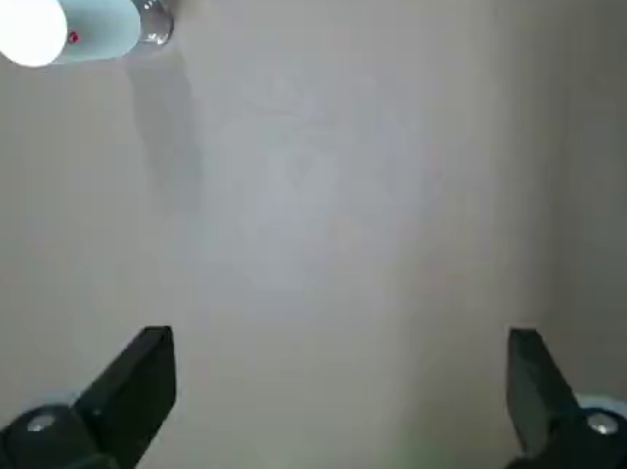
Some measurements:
How far is the oil pot at pixel x=63, y=22 from my fingertips, in cm?

About 34.7 centimeters.

